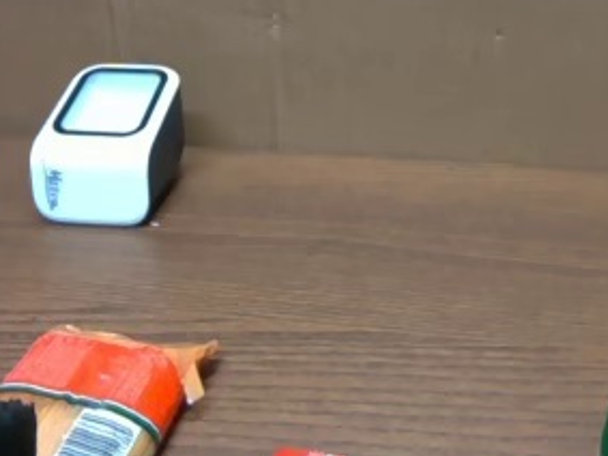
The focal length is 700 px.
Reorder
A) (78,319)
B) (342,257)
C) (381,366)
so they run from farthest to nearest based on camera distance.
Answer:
(342,257) → (78,319) → (381,366)

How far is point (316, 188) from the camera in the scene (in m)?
0.578

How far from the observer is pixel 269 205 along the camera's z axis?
55.4cm

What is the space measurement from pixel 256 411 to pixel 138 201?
215 millimetres

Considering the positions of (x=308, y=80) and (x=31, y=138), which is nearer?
(x=308, y=80)

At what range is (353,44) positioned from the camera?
586mm

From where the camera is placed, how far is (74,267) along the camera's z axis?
1.596 ft

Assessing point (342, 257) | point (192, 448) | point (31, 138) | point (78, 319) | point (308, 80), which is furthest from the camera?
point (31, 138)

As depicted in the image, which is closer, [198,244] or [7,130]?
[198,244]

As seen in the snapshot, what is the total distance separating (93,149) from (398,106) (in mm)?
254

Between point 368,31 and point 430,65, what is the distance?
6.0 centimetres

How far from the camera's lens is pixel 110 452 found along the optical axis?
30.7cm

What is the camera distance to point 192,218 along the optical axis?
54.1 centimetres

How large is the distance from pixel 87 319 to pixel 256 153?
0.259 metres

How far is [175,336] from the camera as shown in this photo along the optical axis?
1.363ft

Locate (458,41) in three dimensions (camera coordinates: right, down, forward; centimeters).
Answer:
(12.9, -15.4, 56.2)

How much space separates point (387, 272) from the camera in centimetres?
46.4

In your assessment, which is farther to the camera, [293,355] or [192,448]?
[293,355]

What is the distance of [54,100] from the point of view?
685 mm

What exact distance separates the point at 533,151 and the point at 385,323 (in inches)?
10.28

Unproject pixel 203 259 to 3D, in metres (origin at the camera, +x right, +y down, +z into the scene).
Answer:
(-0.067, 0.021, 0.488)

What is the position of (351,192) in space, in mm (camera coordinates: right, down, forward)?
(40, -29, 568)

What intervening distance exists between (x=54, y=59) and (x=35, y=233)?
0.696 ft
